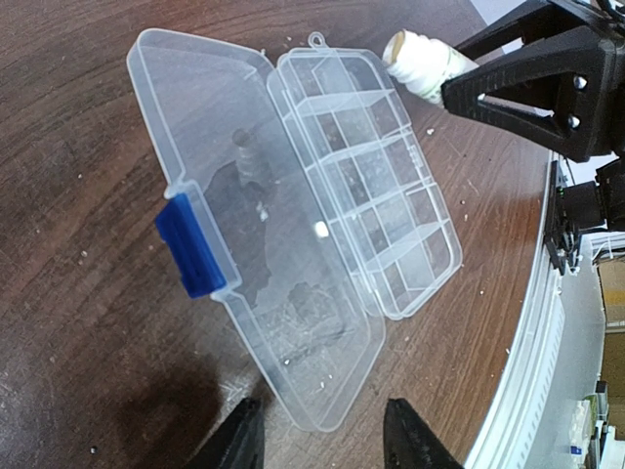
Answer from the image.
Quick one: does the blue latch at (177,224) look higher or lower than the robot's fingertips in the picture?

In the picture, the blue latch at (177,224) appears higher than the robot's fingertips.

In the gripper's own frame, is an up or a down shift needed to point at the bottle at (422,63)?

It's up.

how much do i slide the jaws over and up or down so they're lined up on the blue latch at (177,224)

About 0.03m to the left and 0.06m up.

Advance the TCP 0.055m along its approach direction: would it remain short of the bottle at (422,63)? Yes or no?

Yes.

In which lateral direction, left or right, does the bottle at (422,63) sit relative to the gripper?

The answer is right.

